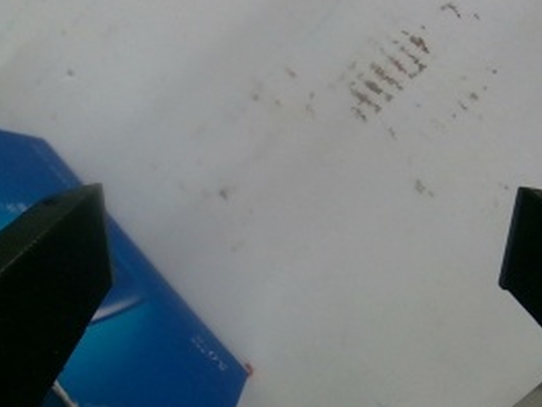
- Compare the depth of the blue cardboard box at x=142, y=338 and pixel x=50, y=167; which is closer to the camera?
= blue cardboard box at x=142, y=338
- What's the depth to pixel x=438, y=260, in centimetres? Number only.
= 32.7
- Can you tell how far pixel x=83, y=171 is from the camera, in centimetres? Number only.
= 34.7
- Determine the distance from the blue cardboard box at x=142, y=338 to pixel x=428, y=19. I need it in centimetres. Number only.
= 28.8
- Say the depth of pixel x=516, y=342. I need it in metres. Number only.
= 0.326
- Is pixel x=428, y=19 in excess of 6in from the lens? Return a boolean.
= True
